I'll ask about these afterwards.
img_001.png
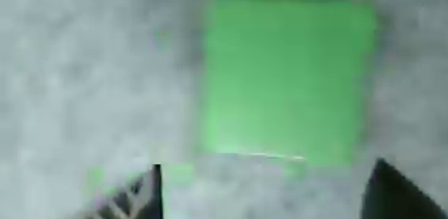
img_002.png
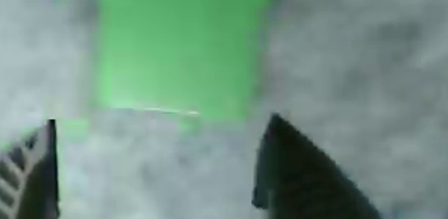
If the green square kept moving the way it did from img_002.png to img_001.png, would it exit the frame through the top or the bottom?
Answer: The bottom.
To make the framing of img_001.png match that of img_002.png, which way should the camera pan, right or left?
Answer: Right.
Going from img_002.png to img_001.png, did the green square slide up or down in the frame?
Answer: Down.
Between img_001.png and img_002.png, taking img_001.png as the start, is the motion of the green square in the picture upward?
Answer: Yes.
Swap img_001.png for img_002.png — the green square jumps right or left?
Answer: Left.
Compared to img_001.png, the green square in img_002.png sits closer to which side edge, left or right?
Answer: Left.
